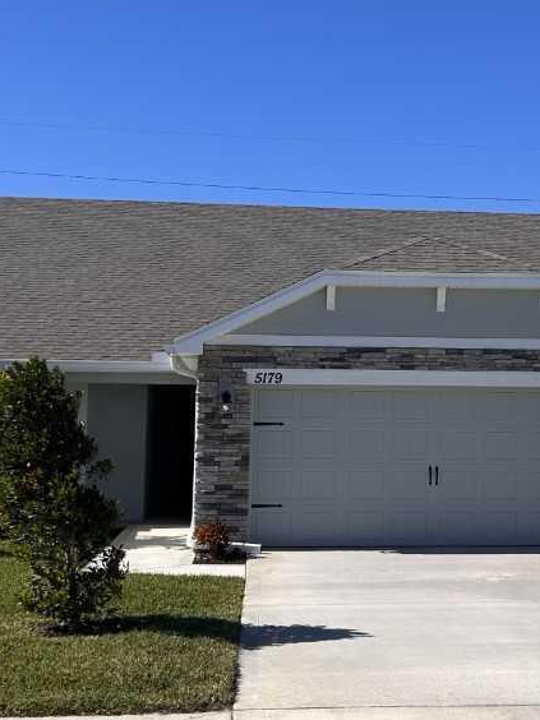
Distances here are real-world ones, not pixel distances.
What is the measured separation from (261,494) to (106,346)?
12.8ft

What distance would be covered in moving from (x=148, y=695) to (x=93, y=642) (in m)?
1.84

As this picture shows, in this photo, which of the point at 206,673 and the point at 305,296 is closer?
the point at 206,673

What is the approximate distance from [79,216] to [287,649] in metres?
15.9

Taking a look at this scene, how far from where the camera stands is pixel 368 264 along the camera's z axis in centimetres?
1759

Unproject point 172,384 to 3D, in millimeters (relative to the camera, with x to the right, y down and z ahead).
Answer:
(-1590, 410, 21284)

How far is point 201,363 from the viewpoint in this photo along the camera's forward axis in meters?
17.4

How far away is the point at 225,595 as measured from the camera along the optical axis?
42.8 feet

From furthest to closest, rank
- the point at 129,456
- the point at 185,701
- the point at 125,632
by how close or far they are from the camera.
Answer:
the point at 129,456 > the point at 125,632 > the point at 185,701

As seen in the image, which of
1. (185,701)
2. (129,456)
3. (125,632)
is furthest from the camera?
(129,456)

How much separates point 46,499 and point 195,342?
21.2 ft

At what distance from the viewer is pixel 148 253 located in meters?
23.3

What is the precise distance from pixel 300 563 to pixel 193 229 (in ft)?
33.1

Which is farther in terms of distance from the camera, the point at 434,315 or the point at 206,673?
the point at 434,315

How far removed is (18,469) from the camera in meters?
11.1

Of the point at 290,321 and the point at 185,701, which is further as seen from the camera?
the point at 290,321

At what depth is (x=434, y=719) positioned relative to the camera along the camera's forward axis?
26.8ft

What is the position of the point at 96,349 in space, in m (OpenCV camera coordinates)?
(-2.63, -0.17, 19.69)

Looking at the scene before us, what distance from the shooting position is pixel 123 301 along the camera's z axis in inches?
834

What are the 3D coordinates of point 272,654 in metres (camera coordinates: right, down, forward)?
(0.03, 2.36, 10.24)

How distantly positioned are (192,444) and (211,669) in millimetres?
13164

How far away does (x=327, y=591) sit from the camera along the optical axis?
13694 mm

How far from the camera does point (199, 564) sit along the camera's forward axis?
15897 millimetres
